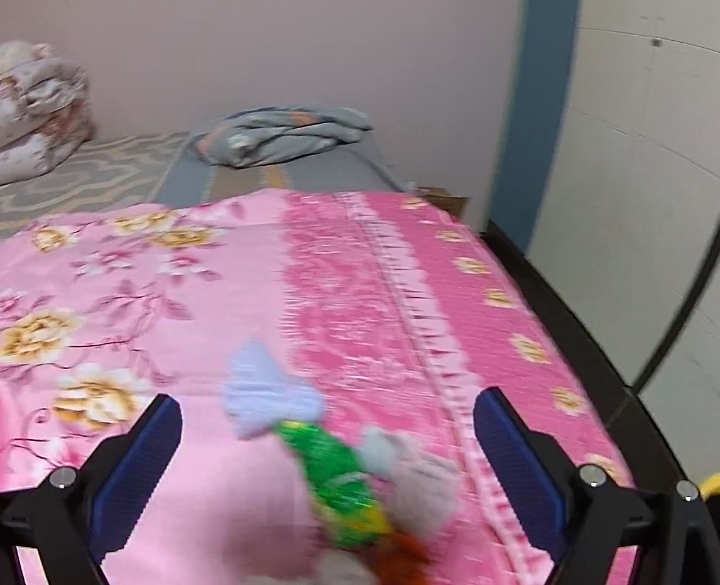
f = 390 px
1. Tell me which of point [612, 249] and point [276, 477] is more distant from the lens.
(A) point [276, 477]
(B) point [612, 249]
(B)
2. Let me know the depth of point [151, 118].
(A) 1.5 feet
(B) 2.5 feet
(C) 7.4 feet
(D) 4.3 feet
(D)
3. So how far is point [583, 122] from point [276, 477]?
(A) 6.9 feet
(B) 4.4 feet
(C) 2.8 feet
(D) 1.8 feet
(B)
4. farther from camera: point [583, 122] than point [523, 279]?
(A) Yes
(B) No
(B)
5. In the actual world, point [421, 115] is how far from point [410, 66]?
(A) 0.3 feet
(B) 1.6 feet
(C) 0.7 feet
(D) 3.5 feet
(C)
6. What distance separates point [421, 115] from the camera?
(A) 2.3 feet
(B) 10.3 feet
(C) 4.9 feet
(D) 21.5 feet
(C)
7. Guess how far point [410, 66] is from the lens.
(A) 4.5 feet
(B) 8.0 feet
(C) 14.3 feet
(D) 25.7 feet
(A)
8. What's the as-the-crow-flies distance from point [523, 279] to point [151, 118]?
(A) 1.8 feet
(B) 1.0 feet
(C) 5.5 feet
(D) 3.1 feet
(C)
